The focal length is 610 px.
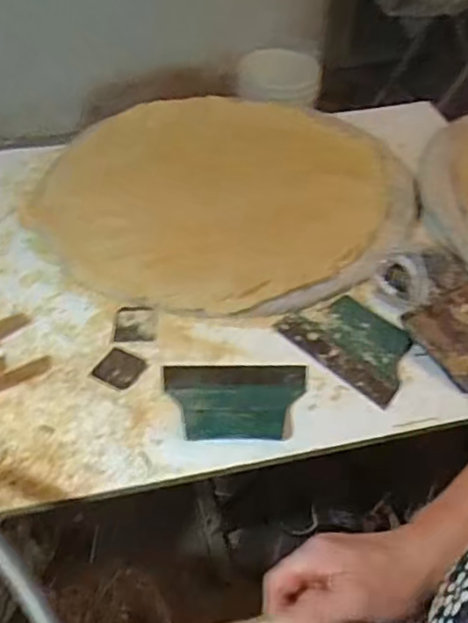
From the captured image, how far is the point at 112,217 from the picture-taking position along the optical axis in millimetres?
1062

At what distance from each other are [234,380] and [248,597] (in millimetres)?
748

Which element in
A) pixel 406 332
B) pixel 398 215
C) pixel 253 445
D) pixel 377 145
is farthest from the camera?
pixel 377 145

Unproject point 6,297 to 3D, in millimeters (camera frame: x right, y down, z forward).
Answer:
(-358, -23, 965)

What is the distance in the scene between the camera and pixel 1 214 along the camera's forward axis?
1095 millimetres

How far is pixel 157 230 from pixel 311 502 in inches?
27.51

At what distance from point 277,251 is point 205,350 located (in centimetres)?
19.7

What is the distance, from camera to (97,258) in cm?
98.5

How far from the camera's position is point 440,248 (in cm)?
97.0

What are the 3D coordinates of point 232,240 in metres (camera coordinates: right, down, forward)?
(-0.003, -0.114, 0.978)

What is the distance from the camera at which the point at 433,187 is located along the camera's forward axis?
3.634 feet

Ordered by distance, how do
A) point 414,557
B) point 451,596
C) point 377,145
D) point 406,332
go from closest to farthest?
point 451,596, point 414,557, point 406,332, point 377,145

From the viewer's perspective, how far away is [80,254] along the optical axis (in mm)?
992

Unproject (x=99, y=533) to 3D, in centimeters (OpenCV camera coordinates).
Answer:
(-28.2, 46.5, 131.0)

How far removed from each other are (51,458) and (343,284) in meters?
0.483

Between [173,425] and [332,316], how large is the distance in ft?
0.937

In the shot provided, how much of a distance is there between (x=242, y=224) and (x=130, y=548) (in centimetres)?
76.9

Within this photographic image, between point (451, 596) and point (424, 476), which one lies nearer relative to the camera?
point (451, 596)

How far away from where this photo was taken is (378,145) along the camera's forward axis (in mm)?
1192

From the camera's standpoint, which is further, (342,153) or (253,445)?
(342,153)

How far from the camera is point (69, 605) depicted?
1044 millimetres

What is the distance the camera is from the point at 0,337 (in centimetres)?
89.8

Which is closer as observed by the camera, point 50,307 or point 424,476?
point 50,307
